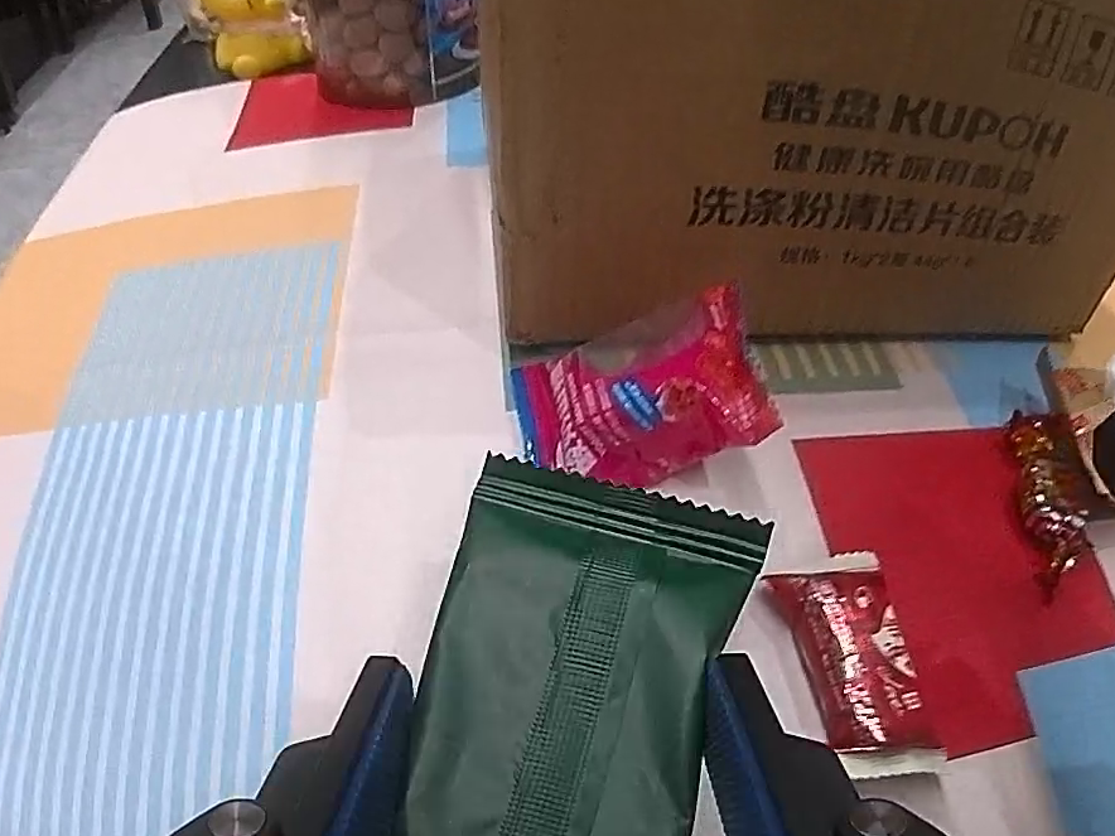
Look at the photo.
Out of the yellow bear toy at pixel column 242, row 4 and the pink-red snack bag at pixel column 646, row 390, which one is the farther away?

the yellow bear toy

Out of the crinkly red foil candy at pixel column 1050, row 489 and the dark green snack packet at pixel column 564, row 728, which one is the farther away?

the crinkly red foil candy

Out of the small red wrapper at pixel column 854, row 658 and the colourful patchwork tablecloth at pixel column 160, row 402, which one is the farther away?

the colourful patchwork tablecloth

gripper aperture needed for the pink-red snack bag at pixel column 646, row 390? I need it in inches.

1.6 inches

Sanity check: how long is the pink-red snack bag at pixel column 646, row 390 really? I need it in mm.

65 millimeters

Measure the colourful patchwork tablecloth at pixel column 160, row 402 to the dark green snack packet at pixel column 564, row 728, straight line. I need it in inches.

7.6 inches

